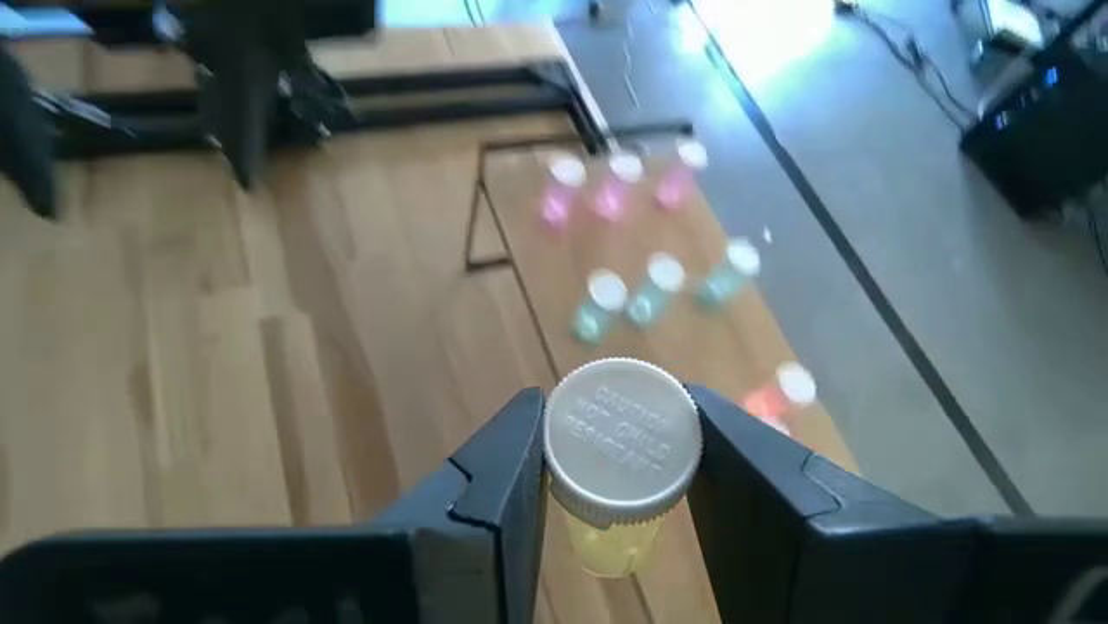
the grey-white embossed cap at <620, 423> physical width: 25 millimeters
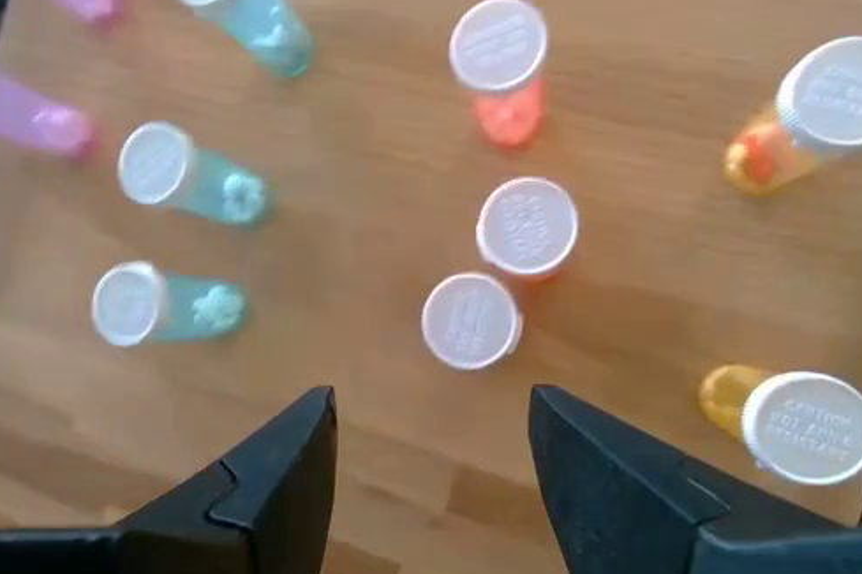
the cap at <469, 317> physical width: 26 millimeters
